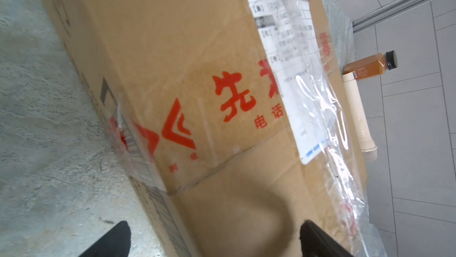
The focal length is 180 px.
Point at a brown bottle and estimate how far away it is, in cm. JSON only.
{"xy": [369, 67], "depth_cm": 46.8}
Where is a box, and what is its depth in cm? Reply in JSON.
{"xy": [155, 24], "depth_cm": 6.9}
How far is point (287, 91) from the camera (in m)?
0.10
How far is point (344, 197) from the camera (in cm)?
12.9
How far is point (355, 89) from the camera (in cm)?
48.7
